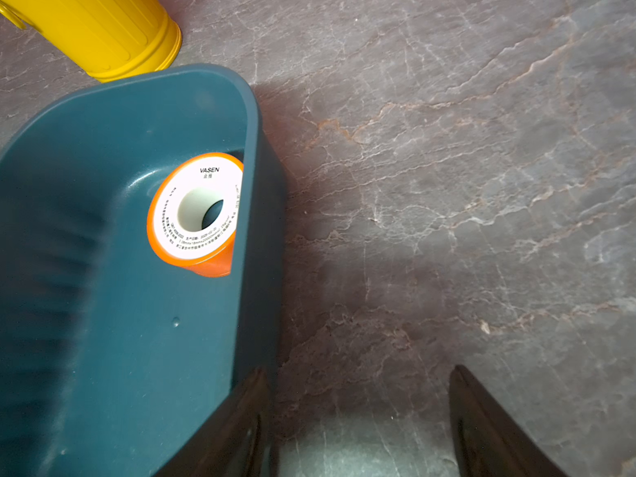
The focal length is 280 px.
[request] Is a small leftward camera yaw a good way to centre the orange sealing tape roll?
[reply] Yes
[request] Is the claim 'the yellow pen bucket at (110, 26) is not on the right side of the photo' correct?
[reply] Yes
